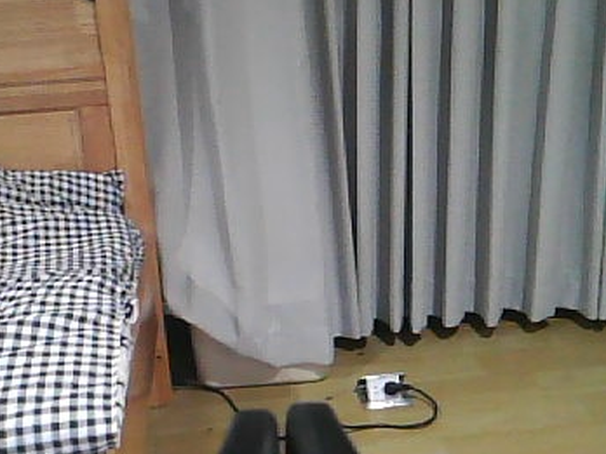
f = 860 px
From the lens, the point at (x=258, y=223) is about 2.02 m away.
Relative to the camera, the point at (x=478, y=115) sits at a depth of 2.17 m.
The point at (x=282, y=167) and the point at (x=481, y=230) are 0.59 m apart.
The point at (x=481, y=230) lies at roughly 2.26 m from the camera.
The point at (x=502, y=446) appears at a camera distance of 1.83 m.
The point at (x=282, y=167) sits 2.01 m from the camera.
